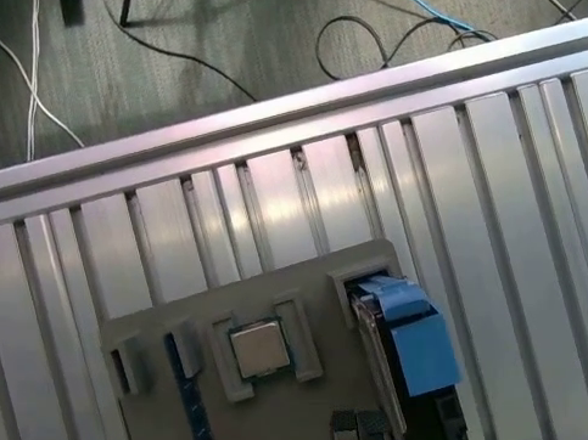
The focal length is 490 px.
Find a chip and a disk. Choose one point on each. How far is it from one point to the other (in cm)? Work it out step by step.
Chip: pixel (258, 349), depth: about 31.4 cm
Disk: pixel (413, 337), depth: about 17.7 cm
Difference in the image plane: about 8.3 cm
Depth difference = 31.4 - 17.7 = 13.7 cm
Distance = sqrt(difference in the image plane^2 + depth difference^2) = sqrt(8.3^2 + 13.7^2) = 16.0 cm
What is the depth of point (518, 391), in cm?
33.7
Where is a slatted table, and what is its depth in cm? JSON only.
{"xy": [572, 219], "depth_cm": 34.2}
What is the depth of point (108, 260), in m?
0.34
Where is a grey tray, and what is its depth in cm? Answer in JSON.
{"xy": [257, 438], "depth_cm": 32.3}
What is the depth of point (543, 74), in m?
0.34
